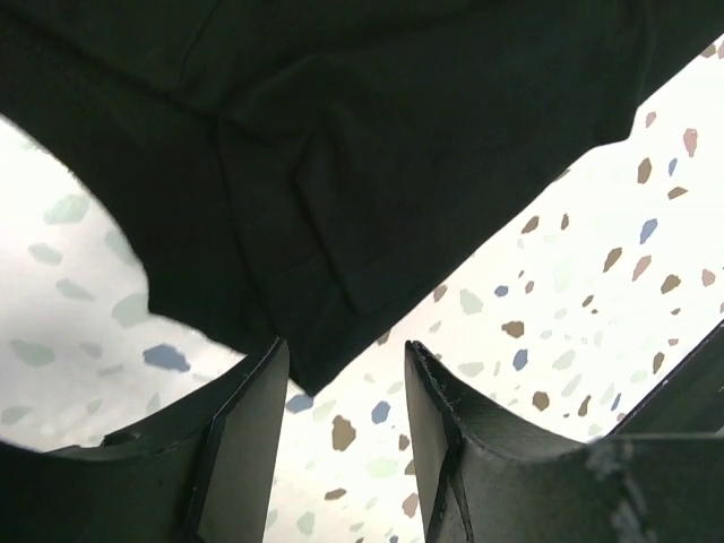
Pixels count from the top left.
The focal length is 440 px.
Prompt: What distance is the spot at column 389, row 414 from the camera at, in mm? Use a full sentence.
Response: Relative to the camera, the spot at column 389, row 414 sits at a depth of 265 millimeters.

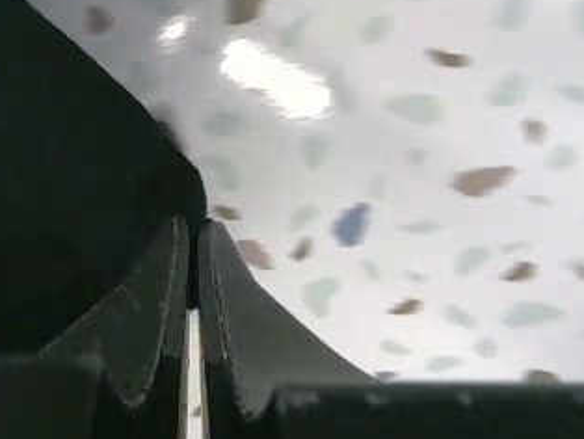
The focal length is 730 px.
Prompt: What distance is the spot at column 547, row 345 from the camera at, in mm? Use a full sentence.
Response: Relative to the camera, the spot at column 547, row 345 sits at a depth of 343 millimeters.

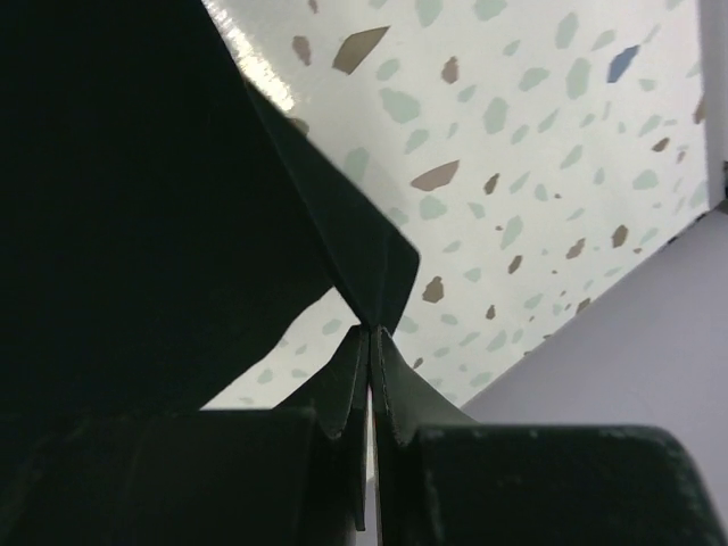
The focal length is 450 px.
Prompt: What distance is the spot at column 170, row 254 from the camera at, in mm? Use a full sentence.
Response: Relative to the camera, the spot at column 170, row 254 sits at a depth of 187 millimeters.

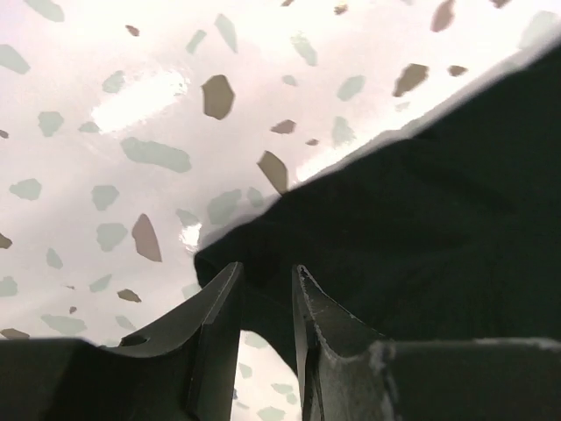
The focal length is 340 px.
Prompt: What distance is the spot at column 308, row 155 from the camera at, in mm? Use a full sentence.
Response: Relative to the camera, the spot at column 308, row 155 sits at a depth of 170 millimeters.

